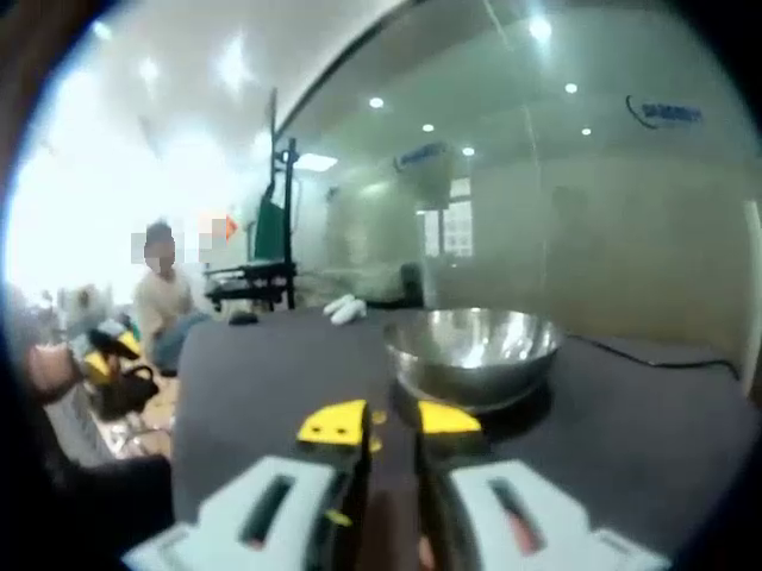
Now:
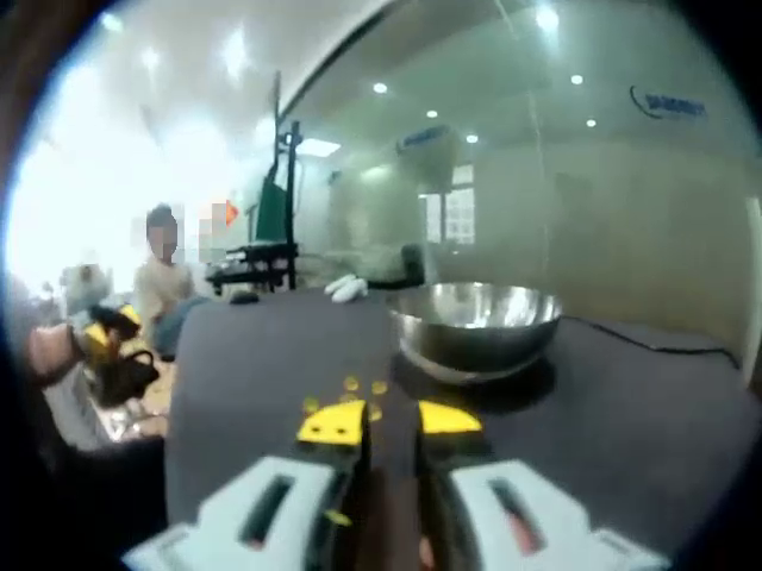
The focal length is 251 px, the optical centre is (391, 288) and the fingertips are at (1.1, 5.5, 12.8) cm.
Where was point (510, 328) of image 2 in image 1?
[505, 365]
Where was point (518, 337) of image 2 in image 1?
[513, 372]
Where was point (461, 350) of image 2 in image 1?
[458, 386]
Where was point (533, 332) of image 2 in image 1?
[529, 366]
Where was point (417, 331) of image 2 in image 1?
[414, 368]
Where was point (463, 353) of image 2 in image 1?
[461, 389]
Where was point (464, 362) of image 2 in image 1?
[460, 396]
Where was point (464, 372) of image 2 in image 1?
[463, 405]
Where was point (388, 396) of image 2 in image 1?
[388, 425]
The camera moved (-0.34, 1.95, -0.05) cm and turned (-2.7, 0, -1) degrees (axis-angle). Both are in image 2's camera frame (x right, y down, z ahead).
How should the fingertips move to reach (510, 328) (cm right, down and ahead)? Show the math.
Match in image 1: (505, 365)
Lens distortion: too large to triangulate
Depth by eye ≈ 17.1 cm
Right of the camera ≈ 8.9 cm
Down from the camera ≈ 3.0 cm
Offset = (right, down, depth) - fingertips = (8.9, 3.0, 17.1) - (1.1, 5.5, 12.8) = (7.8, -2.5, 4.3) cm
Would closing now pinch that exact spot? no
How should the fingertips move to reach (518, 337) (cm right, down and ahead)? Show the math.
Match in image 1: (513, 372)
Lens distortion: too large to triangulate
Depth by eye ≈ 17.3 cm
Right of the camera ≈ 9.8 cm
Down from the camera ≈ 3.8 cm
Offset = (right, down, depth) - fingertips = (9.8, 3.8, 17.3) - (1.1, 5.5, 12.8) = (8.7, -1.7, 4.5) cm
Would closing now pinch that exact spot? no
